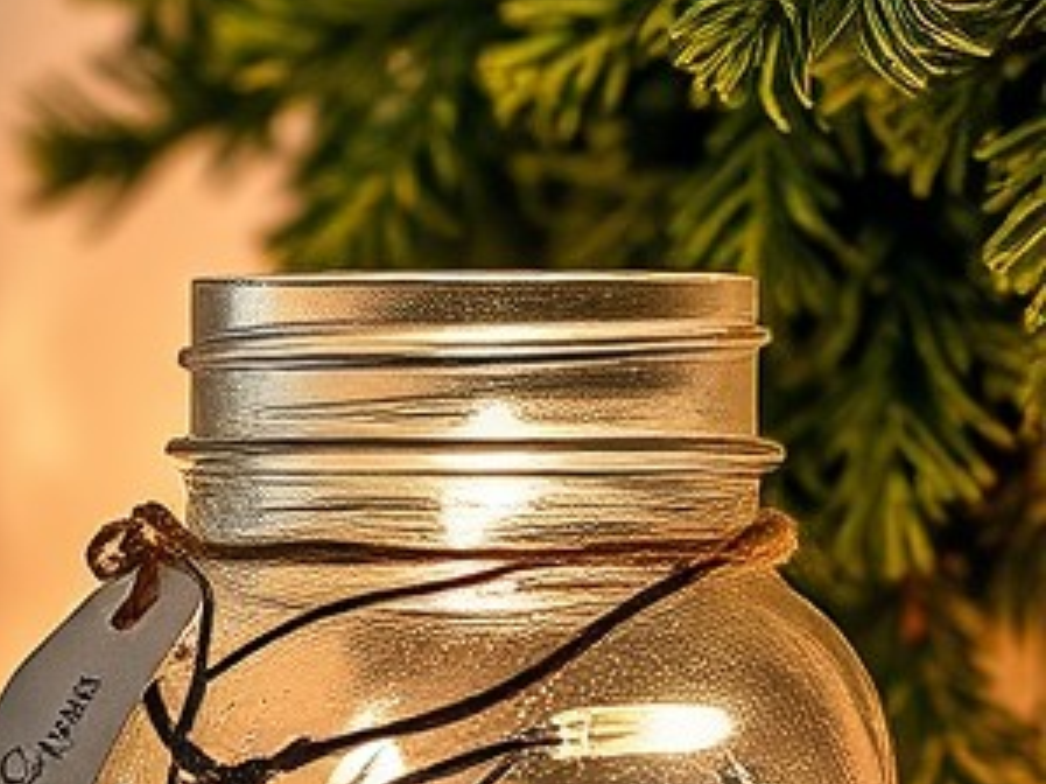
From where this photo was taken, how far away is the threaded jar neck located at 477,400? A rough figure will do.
About 0.66 metres.
